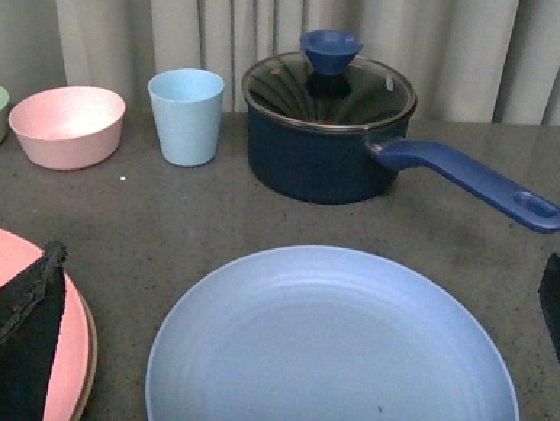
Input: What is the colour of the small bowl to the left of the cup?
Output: Light pink
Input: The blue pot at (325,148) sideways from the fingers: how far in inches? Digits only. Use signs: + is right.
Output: 2.3
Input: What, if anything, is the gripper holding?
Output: The gripper is not holding anything.
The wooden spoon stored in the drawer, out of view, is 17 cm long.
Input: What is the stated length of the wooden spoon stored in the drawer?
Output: The wooden spoon is stated to be 17 cm long.
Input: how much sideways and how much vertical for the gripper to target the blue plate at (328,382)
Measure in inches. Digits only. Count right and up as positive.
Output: [1.7, -10.0]
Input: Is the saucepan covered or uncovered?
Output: Covered with a lid
